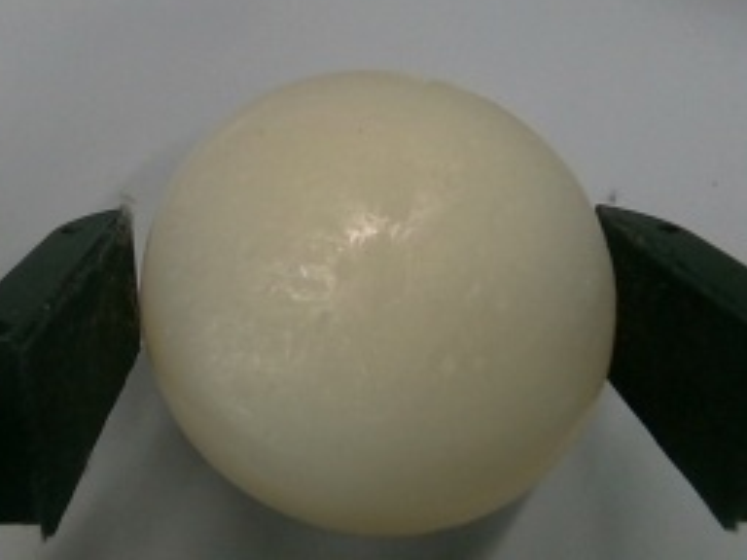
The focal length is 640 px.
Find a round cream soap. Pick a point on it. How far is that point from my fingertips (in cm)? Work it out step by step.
Where the fingertips would meet: pixel (349, 252), depth ≈ 11.4 cm
Round cream soap: pixel (377, 284), depth ≈ 6.9 cm
Forward = object depth - fingertip depth = 6.9 - 11.4 = -4.5 cm
Right of the fingertips ≈ -0.1 cm
Down from the fingertips ≈ 0.1 cm
Distance = sqrt(forward^2 + right^2 + down^2) = sqrt((-4.5)^2 + (-0.1)^2 + 0.1^2) = 4.5 cm
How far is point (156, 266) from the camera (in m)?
0.077
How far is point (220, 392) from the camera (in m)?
0.072
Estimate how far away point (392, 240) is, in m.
0.071
